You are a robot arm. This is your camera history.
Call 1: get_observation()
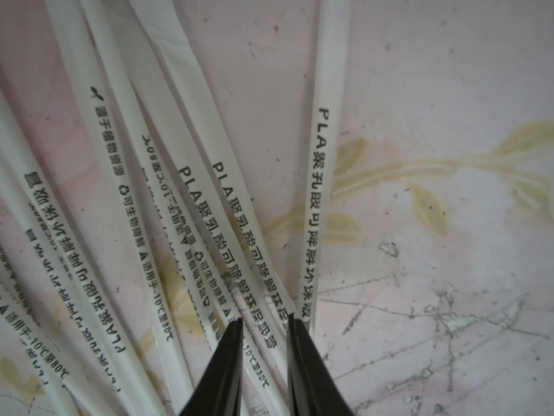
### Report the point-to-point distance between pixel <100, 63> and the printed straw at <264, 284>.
About 11.5 centimetres, straight-line.

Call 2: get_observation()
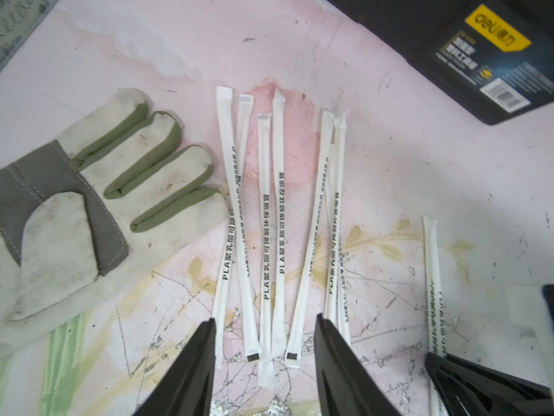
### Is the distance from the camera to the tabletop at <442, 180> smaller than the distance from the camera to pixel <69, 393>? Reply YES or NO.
NO

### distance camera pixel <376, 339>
It's roughly 23.4 centimetres from the lens.

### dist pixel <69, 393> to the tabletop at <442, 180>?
~40.2 centimetres

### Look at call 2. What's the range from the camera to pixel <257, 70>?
Approximately 25.0 centimetres.

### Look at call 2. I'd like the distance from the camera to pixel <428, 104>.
28.6 centimetres from the camera.

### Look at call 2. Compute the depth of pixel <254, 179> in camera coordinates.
Depth: 23.2 centimetres.

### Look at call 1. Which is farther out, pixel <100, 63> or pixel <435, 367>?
I'd go with pixel <435, 367>.

